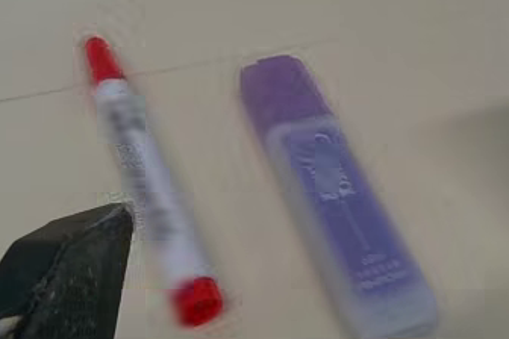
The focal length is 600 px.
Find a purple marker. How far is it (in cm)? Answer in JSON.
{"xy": [384, 297], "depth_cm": 18.2}
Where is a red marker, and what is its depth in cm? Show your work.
Position in the image: (164, 220)
Endpoints: (126, 188), (168, 171)
Apparent size = √((168 − 126)² + (188 − 171)²) = 45 px
Real size ≈ 1.6 cm
Depth = focal length × real size / apparent size = 600 × 1.6 / 45 = 21.3 cm
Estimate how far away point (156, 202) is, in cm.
21.1
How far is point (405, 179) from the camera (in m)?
0.232
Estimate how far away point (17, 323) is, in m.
0.064
